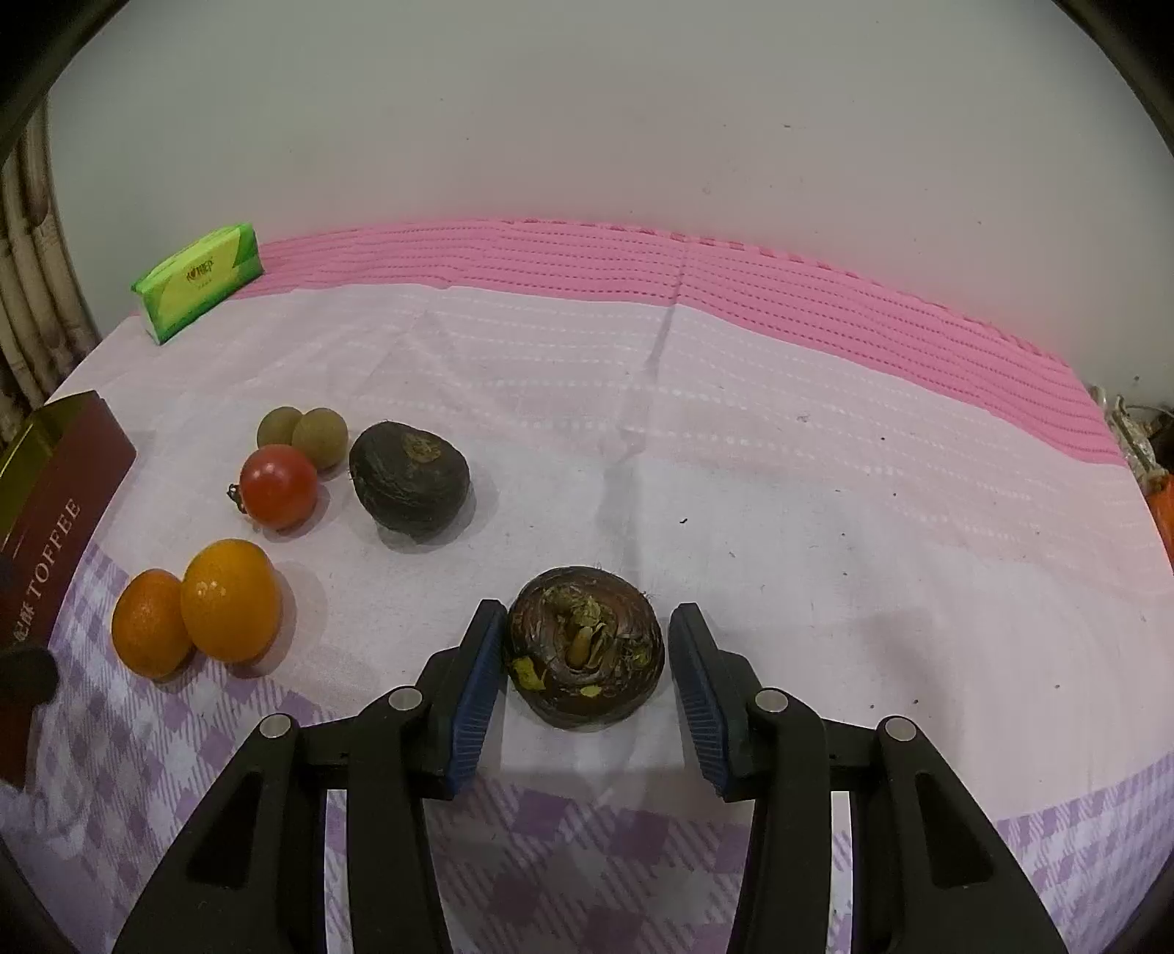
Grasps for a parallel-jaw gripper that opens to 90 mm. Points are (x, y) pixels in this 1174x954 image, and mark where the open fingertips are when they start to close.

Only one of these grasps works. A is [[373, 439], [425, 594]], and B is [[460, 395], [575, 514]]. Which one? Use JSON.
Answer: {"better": "A", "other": "misses"}

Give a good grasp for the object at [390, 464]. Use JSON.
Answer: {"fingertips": [[341, 528], [497, 462]]}

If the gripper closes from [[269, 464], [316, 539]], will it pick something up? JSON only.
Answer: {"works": true}

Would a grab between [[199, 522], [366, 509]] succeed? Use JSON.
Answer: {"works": false, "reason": "blocked"}

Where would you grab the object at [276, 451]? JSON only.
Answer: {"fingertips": [[222, 503], [343, 499]]}

